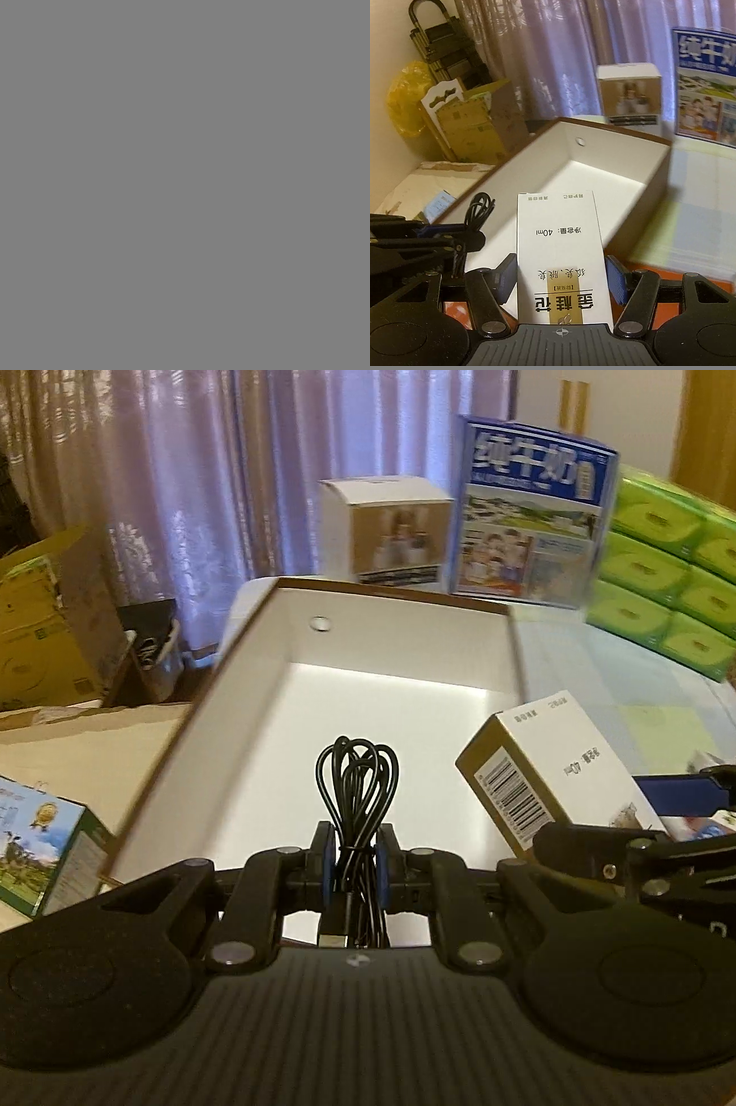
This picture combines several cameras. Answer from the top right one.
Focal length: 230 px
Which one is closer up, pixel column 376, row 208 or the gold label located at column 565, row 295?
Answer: The gold label located at column 565, row 295
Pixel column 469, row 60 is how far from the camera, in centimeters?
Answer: About 162.2 centimeters
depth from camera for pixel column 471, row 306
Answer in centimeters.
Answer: About 6.5 centimeters
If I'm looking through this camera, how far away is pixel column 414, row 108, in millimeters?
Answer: About 1184 millimeters
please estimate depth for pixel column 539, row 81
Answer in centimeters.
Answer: About 163.2 centimeters
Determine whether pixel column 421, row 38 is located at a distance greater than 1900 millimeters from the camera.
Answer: No
